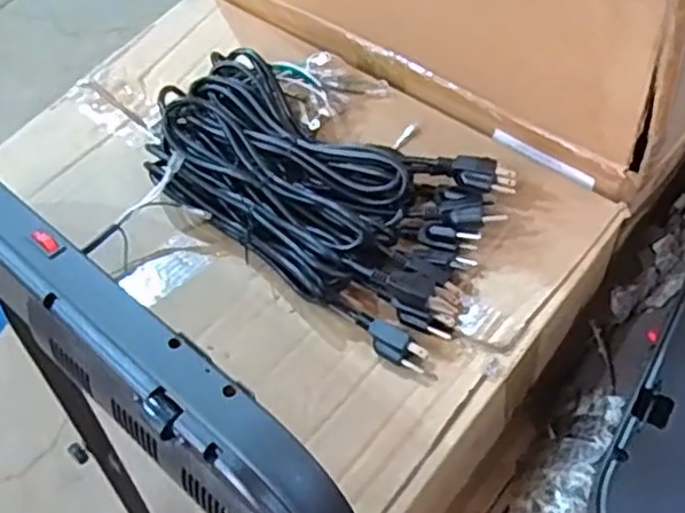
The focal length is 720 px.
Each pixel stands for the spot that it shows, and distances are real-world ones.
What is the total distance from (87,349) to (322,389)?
18.8cm

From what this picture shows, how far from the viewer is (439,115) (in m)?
0.674

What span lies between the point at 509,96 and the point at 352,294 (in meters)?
0.213

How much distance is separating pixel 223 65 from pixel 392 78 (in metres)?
0.163

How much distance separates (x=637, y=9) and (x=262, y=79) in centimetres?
34.3

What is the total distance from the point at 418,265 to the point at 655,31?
241 millimetres

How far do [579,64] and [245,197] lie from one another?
290 mm

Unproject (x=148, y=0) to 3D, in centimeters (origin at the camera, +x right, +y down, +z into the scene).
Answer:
(-66.4, -87.6, 247.5)

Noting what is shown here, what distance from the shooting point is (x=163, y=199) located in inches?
26.18

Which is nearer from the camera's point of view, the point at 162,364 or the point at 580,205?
the point at 162,364

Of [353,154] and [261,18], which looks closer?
[353,154]

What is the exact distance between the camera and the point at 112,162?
0.713 metres

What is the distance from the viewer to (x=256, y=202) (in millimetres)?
624

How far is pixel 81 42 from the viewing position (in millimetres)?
2147

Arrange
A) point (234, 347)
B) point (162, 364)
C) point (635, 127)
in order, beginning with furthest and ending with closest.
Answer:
point (234, 347), point (635, 127), point (162, 364)

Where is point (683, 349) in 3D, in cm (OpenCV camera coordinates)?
(25.3, 6.9, 53.6)

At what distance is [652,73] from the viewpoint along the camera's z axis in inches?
19.27

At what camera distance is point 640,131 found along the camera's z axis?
1.764 feet

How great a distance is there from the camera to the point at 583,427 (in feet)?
1.871

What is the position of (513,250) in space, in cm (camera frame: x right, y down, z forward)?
(14.2, -0.5, 60.0)

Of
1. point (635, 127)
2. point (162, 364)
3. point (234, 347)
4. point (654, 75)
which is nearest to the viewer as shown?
point (162, 364)

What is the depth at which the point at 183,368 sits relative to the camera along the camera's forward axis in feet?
1.426

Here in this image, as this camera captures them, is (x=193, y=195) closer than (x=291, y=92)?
Yes
